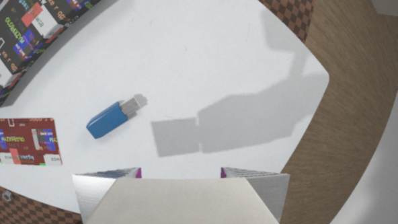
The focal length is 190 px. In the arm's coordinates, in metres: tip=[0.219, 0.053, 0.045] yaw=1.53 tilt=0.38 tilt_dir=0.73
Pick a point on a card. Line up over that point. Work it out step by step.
Card: pixel (25, 141)
Spot straight below the gripper: (166, 144)
Offset right in the picture ≈ -0.148 m
Offset up in the picture ≈ 0.021 m
Picture right, in the arm's axes = (cos(yaw), sin(yaw)) = (cos(1.53), sin(1.53)) = (0.041, 0.999)
Picture up, in the arm's axes = (-sin(yaw), cos(yaw)) = (-0.999, 0.041)
Move = offset right * picture right + offset up * picture up = -0.148 * (0.041, 0.999) + 0.021 * (-0.999, 0.041) = (-0.027, -0.147) m
Goal = tip + move = (0.219, 0.053) + (-0.027, -0.147) = (0.192, -0.094) m
Length of the move = sqrt((-0.027)^2 + (-0.147)^2) = 0.149 m
Already lined up (within 0.02 m)? 0.149 >= 0.02, so no
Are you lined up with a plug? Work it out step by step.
Plug: pixel (111, 117)
Spot straight below the gripper: (166, 144)
Offset right in the picture ≈ -0.050 m
Offset up in the picture ≈ 0.040 m
Picture right, in the arm's axes = (cos(yaw), sin(yaw)) = (cos(1.53), sin(1.53)) = (0.041, 0.999)
Picture up, in the arm's axes = (-sin(yaw), cos(yaw)) = (-0.999, 0.041)
Move = offset right * picture right + offset up * picture up = -0.050 * (0.041, 0.999) + 0.040 * (-0.999, 0.041) = (-0.042, -0.048) m
Goal = tip + move = (0.219, 0.053) + (-0.042, -0.048) = (0.177, 0.005) m
Length of the move = sqrt((-0.042)^2 + (-0.048)^2) = 0.064 m
Lined up (within 0.02 m)? 0.064 >= 0.02, so no
